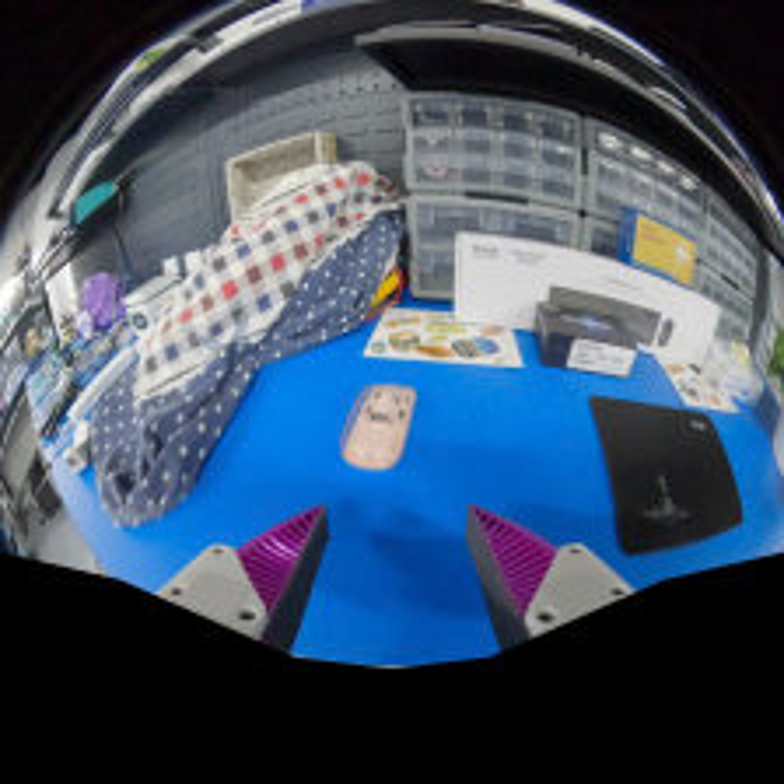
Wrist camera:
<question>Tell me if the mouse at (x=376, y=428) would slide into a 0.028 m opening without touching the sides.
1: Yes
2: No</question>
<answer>2: No</answer>
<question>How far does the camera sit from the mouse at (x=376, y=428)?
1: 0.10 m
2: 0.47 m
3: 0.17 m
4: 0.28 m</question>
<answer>4: 0.28 m</answer>
